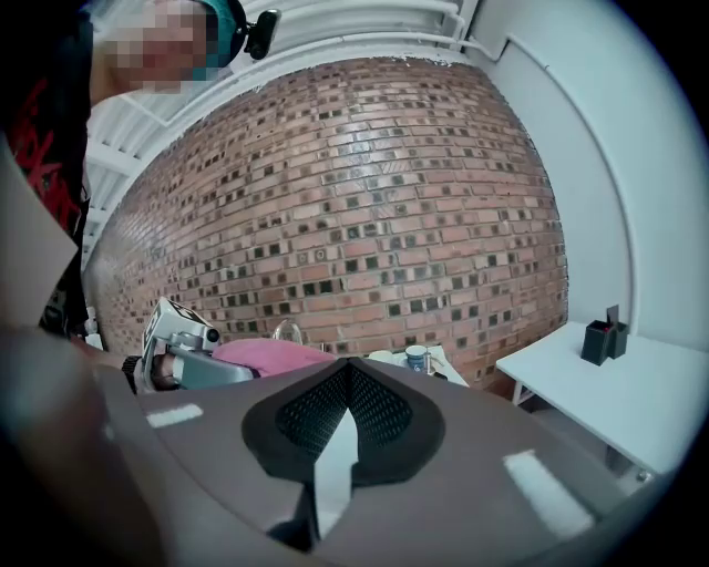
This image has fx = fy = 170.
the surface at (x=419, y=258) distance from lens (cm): 60.4
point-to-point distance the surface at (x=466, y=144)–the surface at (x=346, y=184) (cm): 61.5
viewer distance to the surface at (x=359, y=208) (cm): 62.0
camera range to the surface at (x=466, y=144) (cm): 56.5
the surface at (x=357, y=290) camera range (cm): 62.9
